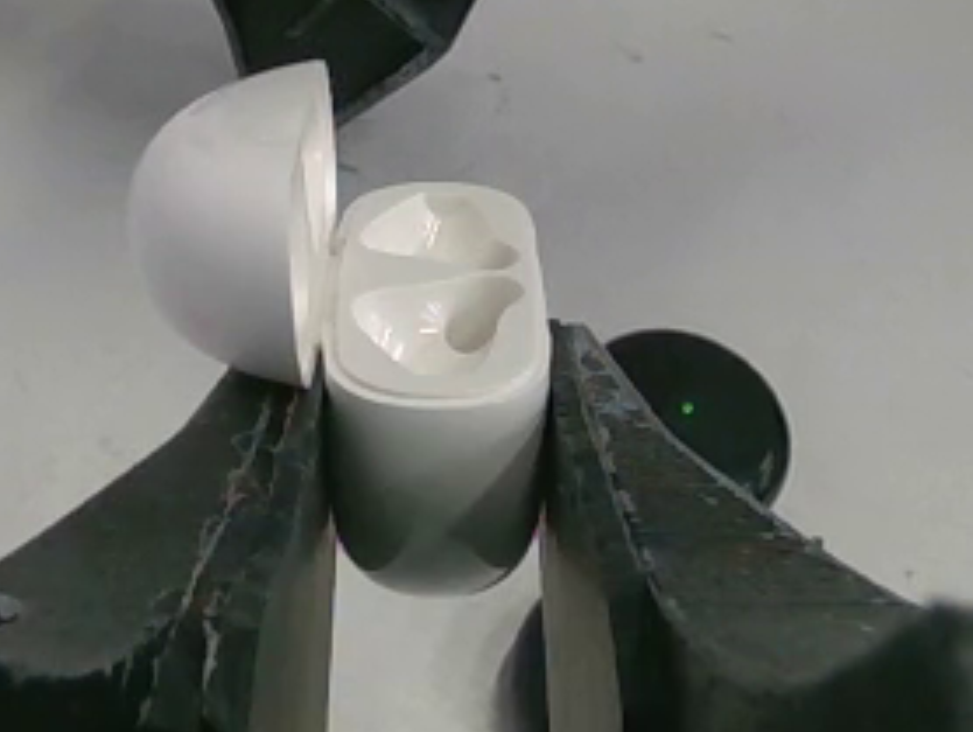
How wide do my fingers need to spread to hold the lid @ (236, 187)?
1.8 cm.

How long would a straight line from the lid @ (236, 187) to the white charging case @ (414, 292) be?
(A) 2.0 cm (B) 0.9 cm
A

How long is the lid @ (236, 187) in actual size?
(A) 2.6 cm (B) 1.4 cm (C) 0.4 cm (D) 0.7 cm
A

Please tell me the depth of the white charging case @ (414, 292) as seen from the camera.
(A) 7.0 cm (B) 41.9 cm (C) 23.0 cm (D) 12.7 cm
D

